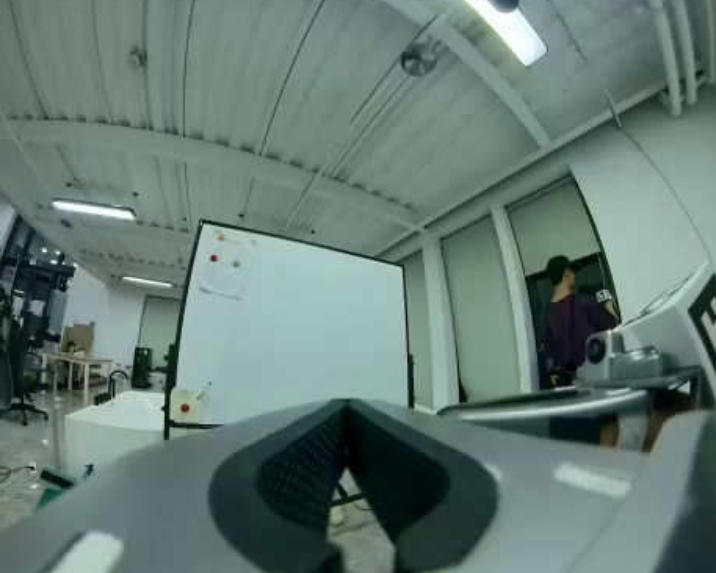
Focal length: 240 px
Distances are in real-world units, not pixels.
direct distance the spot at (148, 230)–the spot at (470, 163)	4.16 metres
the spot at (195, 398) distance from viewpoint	0.68 metres
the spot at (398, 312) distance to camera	1.35 metres
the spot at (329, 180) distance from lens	2.18 metres
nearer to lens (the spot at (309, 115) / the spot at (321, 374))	the spot at (321, 374)
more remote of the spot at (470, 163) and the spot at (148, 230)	the spot at (148, 230)
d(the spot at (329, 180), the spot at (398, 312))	1.53 metres
